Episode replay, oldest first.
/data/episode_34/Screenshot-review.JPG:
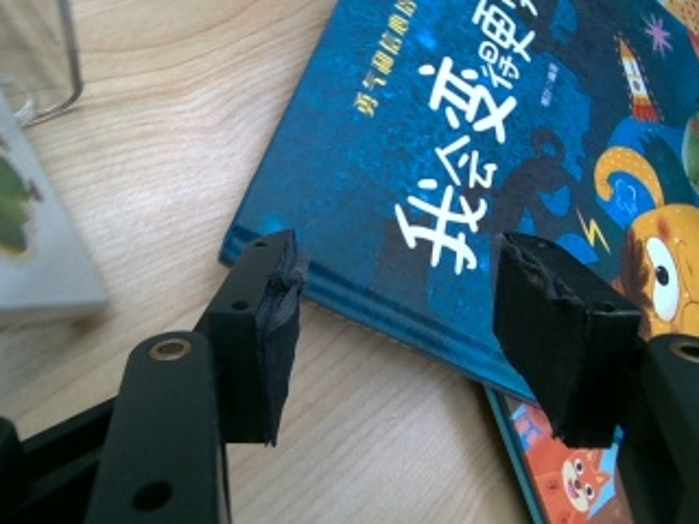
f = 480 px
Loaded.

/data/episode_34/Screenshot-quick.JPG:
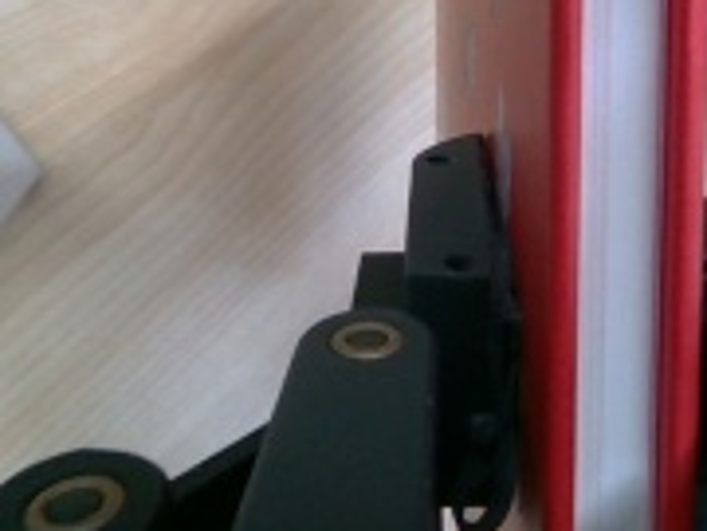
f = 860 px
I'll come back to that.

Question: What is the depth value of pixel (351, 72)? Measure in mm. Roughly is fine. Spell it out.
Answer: three hundred forty-six millimetres

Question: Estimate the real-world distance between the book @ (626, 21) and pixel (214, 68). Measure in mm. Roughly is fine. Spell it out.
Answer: two hundred seventy-six millimetres

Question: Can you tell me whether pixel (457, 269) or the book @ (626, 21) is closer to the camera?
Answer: the book @ (626, 21)

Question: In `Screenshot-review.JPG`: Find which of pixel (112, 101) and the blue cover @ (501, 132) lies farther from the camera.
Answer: the blue cover @ (501, 132)

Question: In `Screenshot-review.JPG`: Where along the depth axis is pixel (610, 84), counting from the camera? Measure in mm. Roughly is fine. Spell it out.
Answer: two hundred eleven millimetres

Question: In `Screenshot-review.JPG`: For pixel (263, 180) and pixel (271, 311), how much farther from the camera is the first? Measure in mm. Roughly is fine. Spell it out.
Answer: fifty-five millimetres

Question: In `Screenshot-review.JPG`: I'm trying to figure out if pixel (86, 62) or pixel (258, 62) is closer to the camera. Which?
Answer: pixel (86, 62)

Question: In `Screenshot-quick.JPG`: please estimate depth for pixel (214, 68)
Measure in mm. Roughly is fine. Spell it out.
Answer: three hundred twenty-six millimetres

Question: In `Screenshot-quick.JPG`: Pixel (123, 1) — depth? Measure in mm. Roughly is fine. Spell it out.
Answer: three hundred nine millimetres

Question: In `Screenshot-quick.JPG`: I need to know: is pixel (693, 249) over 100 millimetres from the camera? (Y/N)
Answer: N

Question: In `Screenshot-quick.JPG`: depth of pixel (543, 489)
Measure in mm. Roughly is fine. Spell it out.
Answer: seventy-four millimetres

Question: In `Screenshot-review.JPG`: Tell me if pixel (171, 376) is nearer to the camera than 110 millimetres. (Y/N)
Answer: Y

